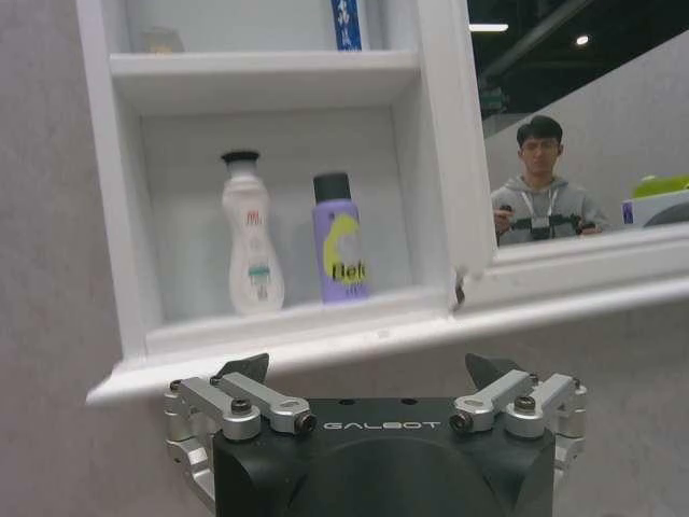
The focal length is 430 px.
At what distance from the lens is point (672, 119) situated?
48.2 cm

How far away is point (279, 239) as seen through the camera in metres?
0.46

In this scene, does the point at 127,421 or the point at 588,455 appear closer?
the point at 127,421

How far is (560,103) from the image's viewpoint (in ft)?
1.46

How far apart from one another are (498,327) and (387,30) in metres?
0.33

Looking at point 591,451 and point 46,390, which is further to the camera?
point 591,451

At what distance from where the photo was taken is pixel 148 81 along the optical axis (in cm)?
35.6

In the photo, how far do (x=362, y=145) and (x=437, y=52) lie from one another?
5.22 inches

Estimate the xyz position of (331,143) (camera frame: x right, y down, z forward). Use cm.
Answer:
(-1.8, -13.6, 47.5)

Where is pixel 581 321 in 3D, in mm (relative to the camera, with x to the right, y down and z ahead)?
(308, 75, 550)

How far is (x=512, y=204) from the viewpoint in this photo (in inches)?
16.86

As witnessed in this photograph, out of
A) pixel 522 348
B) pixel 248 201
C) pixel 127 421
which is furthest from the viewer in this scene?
pixel 522 348

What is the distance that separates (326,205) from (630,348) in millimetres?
468

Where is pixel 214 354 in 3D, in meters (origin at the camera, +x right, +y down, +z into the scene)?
(-0.106, 0.072, 0.338)

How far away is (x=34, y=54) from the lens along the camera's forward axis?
40.6 cm

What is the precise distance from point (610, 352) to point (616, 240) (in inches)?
8.08

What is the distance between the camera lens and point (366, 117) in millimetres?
485

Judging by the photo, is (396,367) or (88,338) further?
(396,367)

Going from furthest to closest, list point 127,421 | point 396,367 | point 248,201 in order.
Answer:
point 396,367 → point 127,421 → point 248,201

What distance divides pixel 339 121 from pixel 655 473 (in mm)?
633

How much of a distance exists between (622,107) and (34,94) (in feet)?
2.02

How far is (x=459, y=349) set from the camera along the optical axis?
1.657 ft

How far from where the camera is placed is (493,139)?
0.42 metres
